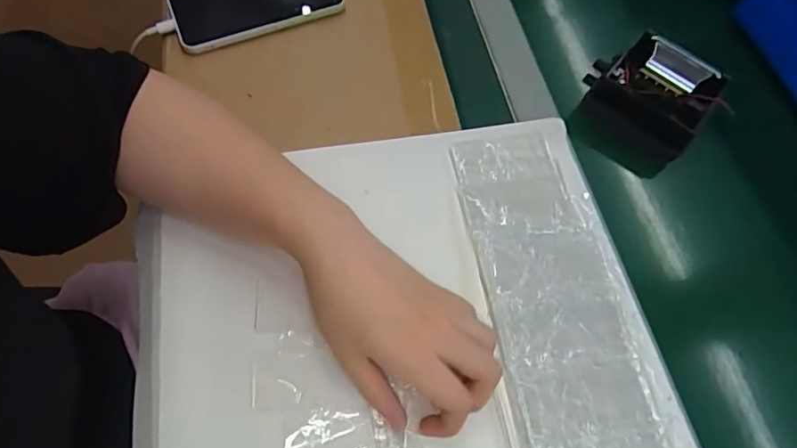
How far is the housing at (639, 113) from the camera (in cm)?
45.6
